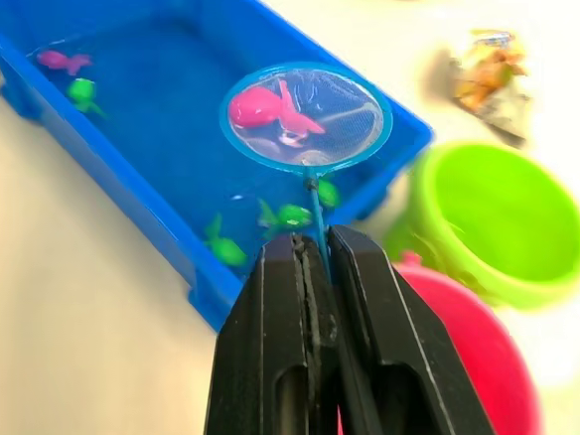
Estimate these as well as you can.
The spot at (13, 235) has a depth from the camera of 23.8 centimeters.
From the camera's viewpoint, the farther of the spot at (452, 303) and the spot at (10, 98) is the spot at (10, 98).
The spot at (301, 160) has a depth from the camera of 17.2 centimeters.
